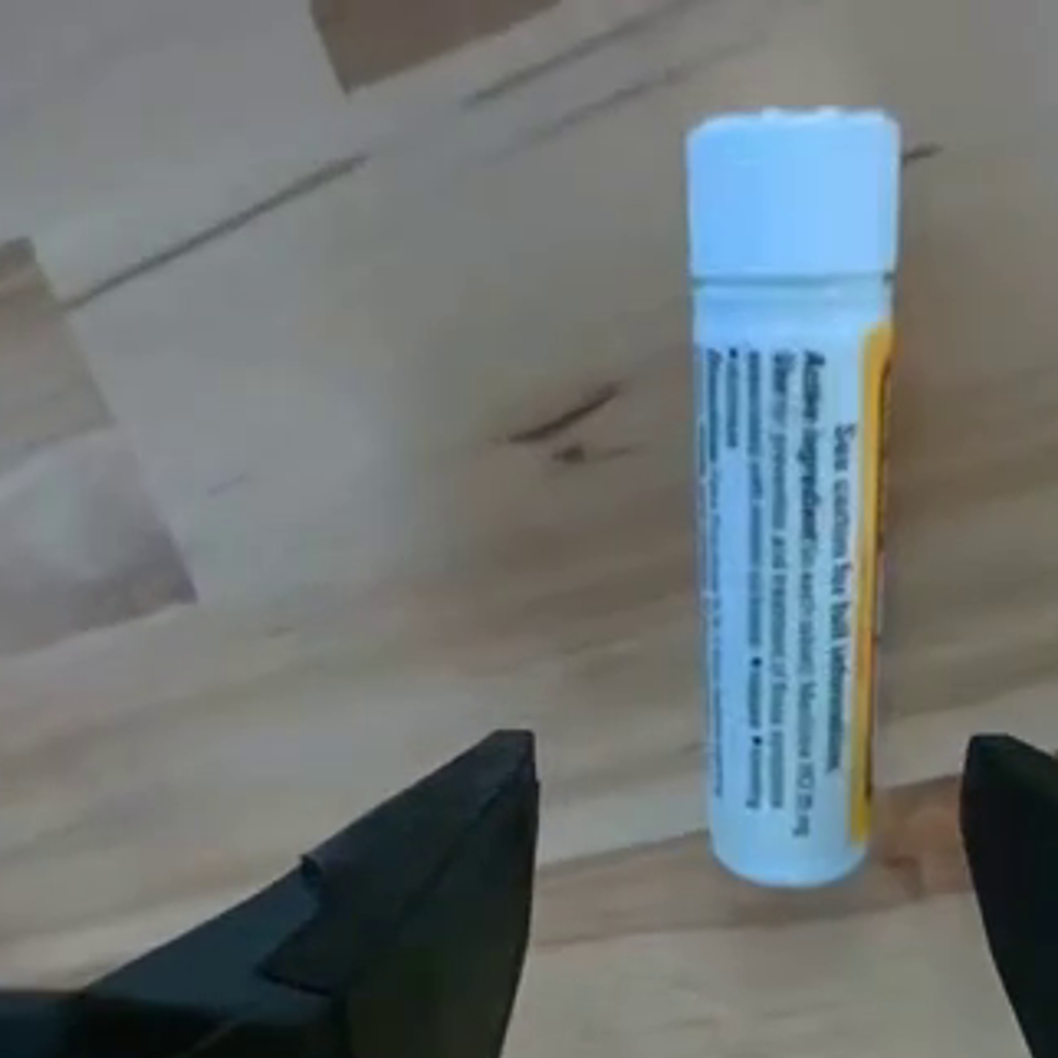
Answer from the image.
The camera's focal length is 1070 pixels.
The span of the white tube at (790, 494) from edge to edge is 1.7 cm.
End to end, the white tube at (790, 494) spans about 7.3 cm.
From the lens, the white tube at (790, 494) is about 9.7 cm away.
